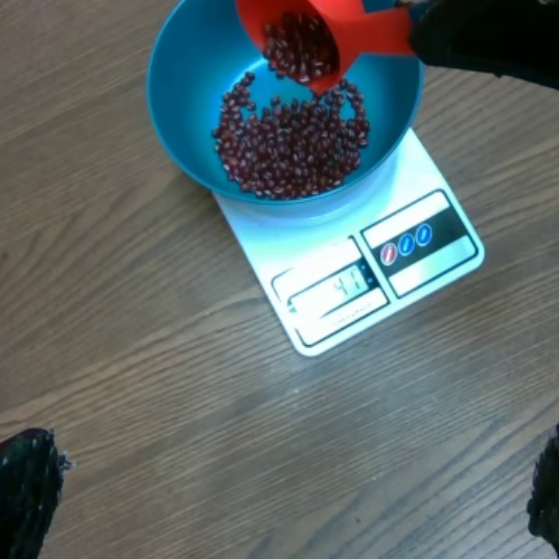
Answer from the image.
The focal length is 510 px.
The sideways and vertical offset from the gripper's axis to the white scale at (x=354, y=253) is 1 in to the right and 3 in down.
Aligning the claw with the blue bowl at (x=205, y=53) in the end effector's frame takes 3 in to the left and 2 in up.
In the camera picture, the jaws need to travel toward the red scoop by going up.
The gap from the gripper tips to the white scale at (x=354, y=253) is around 11 in.
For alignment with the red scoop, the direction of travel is right.
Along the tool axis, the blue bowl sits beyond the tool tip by 12 in.
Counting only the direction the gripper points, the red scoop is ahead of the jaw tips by 6 in.
